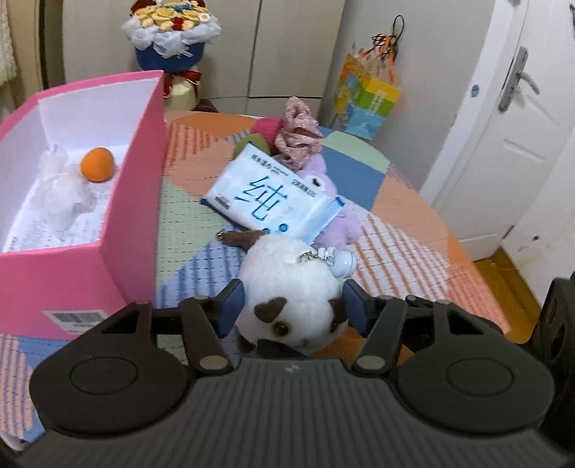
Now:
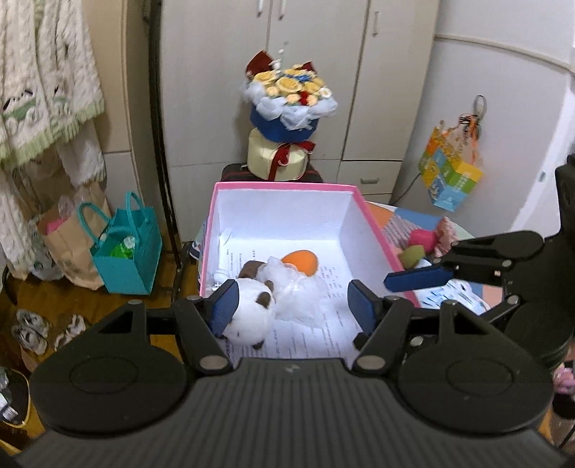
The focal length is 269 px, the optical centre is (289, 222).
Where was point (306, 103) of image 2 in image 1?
[180, 28]
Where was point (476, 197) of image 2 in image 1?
[397, 122]
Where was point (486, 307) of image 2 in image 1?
[374, 221]
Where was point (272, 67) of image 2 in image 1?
[154, 4]
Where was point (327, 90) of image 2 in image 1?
[207, 15]
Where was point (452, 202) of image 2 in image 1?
[368, 128]
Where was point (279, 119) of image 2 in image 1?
[152, 47]
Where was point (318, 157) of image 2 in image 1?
[221, 95]
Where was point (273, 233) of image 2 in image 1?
[92, 140]
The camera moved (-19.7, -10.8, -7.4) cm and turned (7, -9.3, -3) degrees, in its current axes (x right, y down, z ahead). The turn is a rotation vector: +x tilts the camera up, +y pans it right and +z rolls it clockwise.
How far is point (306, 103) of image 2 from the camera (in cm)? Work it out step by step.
Match in image 1: (180, 28)
Lens distortion: too large to triangulate
Estimated depth ≈ 64.8 cm
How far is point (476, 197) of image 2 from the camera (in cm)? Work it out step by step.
Match in image 1: (397, 122)
Lens distortion: too large to triangulate
Estimated depth ≈ 77.5 cm
